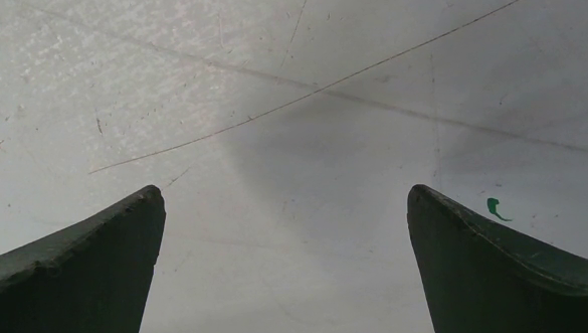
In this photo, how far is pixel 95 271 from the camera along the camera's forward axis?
0.098m

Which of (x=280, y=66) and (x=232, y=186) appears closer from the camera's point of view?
(x=280, y=66)

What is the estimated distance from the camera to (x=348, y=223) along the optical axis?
180 millimetres

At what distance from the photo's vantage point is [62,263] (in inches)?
3.31

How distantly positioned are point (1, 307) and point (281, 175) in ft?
0.382

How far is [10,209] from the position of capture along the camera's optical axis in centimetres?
21.8

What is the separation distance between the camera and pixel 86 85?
6.75 inches

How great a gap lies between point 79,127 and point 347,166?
0.376 ft

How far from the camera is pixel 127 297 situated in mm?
117

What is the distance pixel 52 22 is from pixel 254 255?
12.7cm

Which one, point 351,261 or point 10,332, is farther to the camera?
point 351,261

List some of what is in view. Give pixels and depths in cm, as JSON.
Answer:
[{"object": "desk", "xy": [308, 20], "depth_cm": 14.2}]

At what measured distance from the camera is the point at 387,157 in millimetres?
161

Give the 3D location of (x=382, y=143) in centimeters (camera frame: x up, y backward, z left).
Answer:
(0.9, -15.9, -3.2)

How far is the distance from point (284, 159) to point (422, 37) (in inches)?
2.66

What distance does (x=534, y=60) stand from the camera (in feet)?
0.440

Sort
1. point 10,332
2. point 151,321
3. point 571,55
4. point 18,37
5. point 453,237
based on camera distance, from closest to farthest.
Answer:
point 10,332 → point 453,237 → point 571,55 → point 18,37 → point 151,321

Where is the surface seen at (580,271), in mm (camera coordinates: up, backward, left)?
(-18, -77, -50)
